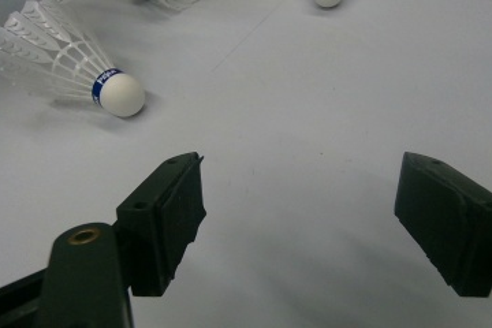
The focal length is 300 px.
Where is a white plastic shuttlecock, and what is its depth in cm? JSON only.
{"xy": [49, 56], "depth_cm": 17.0}
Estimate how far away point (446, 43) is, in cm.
19.2
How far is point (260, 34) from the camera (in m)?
0.225
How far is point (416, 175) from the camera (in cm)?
8.5
